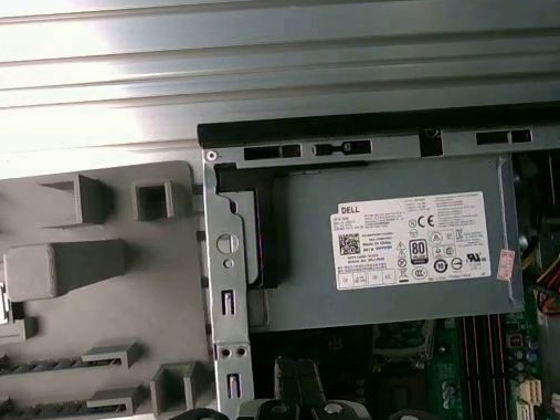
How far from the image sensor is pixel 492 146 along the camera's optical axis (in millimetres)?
213

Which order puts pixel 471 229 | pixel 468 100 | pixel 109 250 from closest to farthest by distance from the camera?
pixel 471 229
pixel 109 250
pixel 468 100

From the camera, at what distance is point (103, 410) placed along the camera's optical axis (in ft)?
1.105

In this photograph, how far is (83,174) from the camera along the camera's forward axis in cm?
36.5

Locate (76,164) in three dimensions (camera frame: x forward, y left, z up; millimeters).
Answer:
(372, 176, 40)

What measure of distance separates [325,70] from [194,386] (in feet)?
0.939

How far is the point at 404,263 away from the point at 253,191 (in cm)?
8.3

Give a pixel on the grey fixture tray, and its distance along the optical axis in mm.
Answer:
[66,270], 241 mm

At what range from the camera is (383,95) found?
385mm

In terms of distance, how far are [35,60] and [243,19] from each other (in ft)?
0.611

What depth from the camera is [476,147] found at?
0.697 ft

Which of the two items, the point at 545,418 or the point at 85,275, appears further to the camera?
the point at 545,418

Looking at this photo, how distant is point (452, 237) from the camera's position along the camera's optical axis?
220 millimetres

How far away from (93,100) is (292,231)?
0.255 meters

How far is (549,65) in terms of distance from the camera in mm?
392

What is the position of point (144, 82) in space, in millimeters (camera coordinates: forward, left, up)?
(377, 119, 111)

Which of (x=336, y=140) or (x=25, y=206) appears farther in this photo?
(x=25, y=206)

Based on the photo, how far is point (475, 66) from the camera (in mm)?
389
